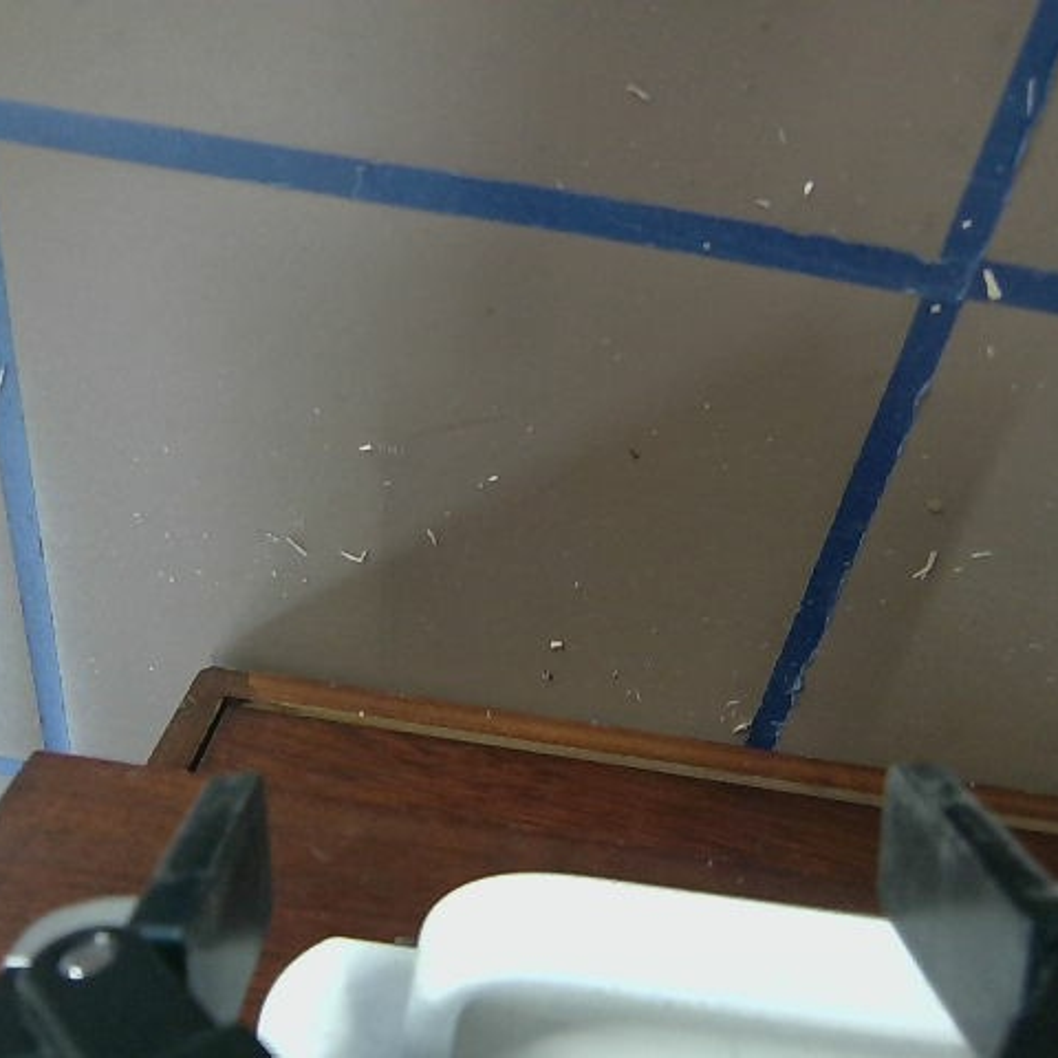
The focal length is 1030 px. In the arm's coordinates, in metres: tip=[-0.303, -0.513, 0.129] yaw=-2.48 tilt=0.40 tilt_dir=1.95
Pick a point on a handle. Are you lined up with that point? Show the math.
Handle: pixel (338, 1003)
Spot straight below the gripper: (611, 394)
Error right in the image ≈ -0.042 m
Error up in the image ≈ -0.059 m
Image right, in the arm's axes = (cos(yaw), sin(yaw)) = (cos(-2.48), sin(-2.48)) = (-0.789, -0.614)
Image up, in the arm's axes = (-sin(yaw), cos(yaw)) = (0.614, -0.789)
Move = error right * image right + error up * image up = -0.042 * (-0.789, -0.614) + (-0.059) * (0.614, -0.789) = (-0.003, 0.072) m
New position = tip + move = (-0.303, -0.513) + (-0.003, 0.072) = (-0.306, -0.441) m
Length of the move = sqrt((-0.003)^2 + 0.072^2) = 0.072 m
Lined up (within 0.02 m)? 0.072 >= 0.02, so no
